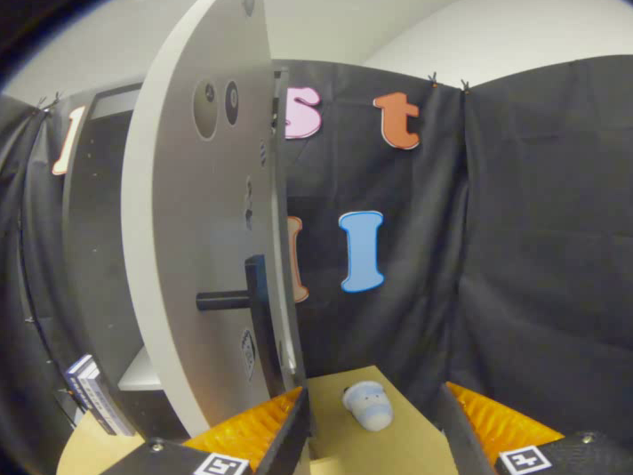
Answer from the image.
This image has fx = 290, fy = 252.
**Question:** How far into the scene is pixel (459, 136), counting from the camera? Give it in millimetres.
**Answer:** about 1058 millimetres

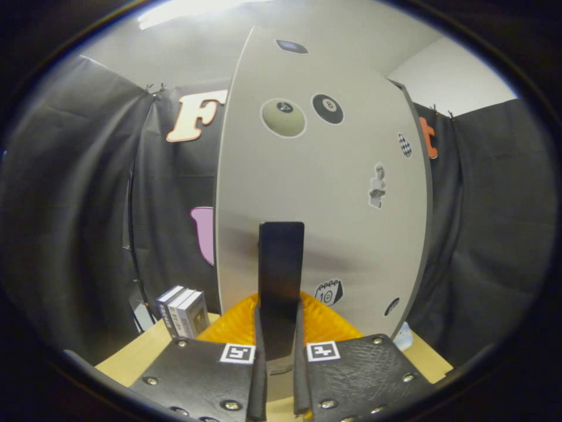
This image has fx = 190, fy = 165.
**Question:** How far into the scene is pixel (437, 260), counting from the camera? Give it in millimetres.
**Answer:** about 570 millimetres

